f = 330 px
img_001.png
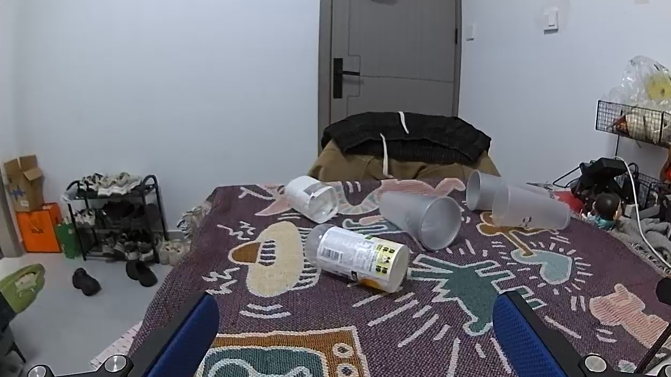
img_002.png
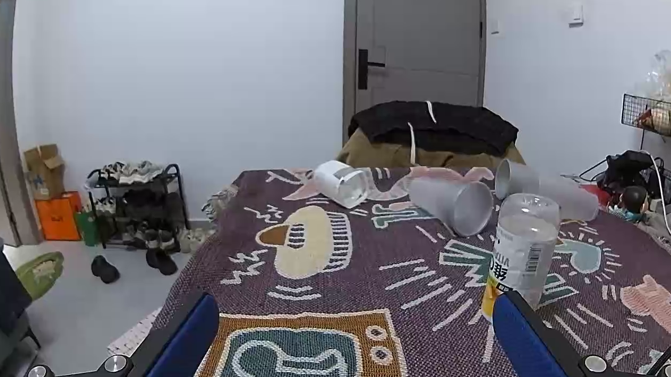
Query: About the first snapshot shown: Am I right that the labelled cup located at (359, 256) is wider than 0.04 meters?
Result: yes
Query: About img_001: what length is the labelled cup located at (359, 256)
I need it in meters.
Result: My estimate is 0.133 meters.
